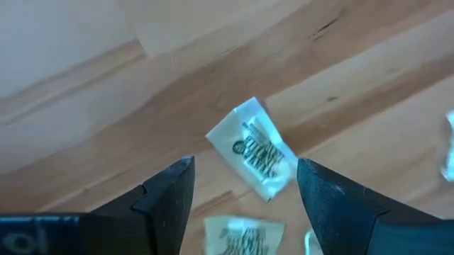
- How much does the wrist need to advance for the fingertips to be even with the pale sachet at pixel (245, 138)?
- about 2.8 cm
